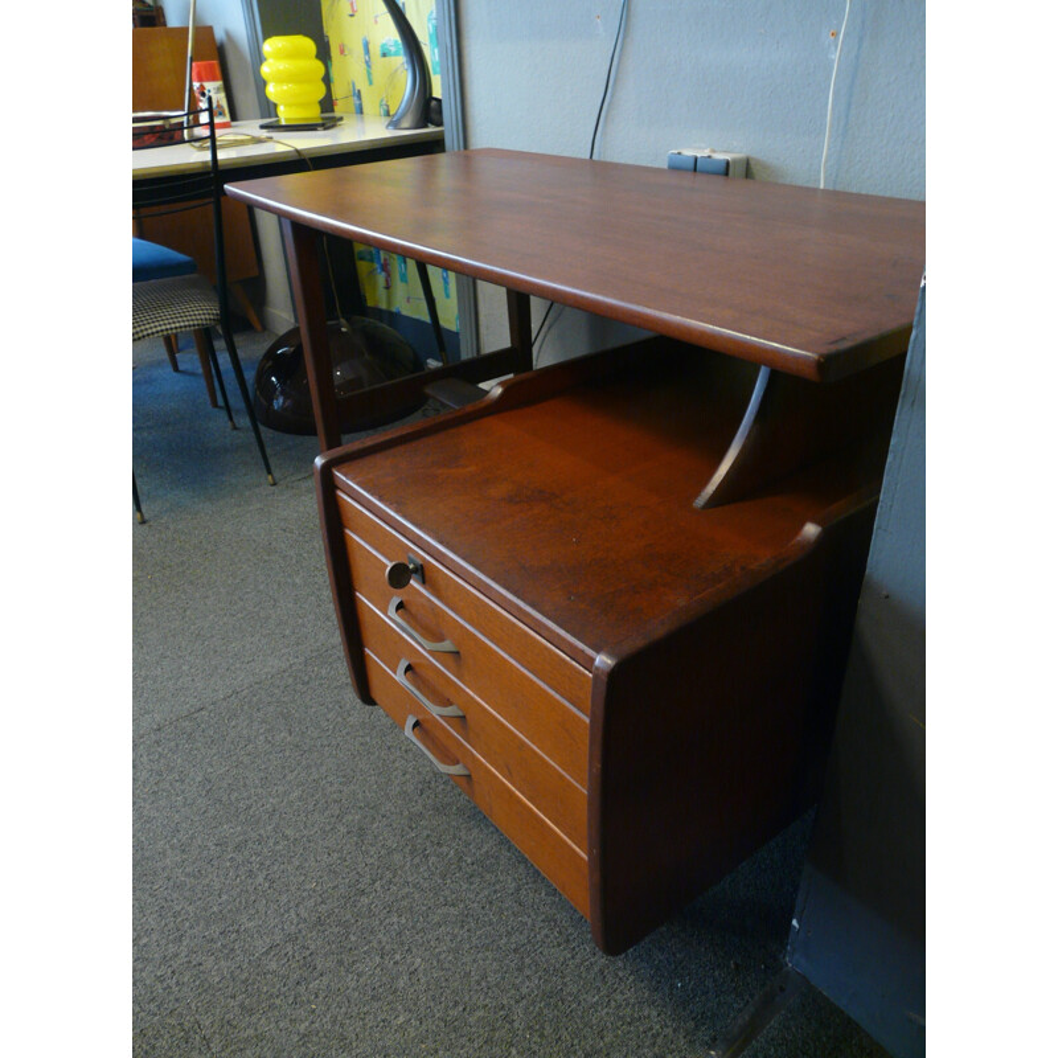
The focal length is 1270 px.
How long would the yellow stacked lamp near [294, 81] be if I held it up to a ruler?
=> ~0.30 m
Wider than 0.4 m? I mean the yellow stacked lamp near [294, 81]. Yes or no?
=> No
depth of the checkered seat cushion
=> ~3.71 m
Tell me how far into the scene the yellow stacked lamp near [294, 81] sits, measured from the camera.
=> ~4.16 m
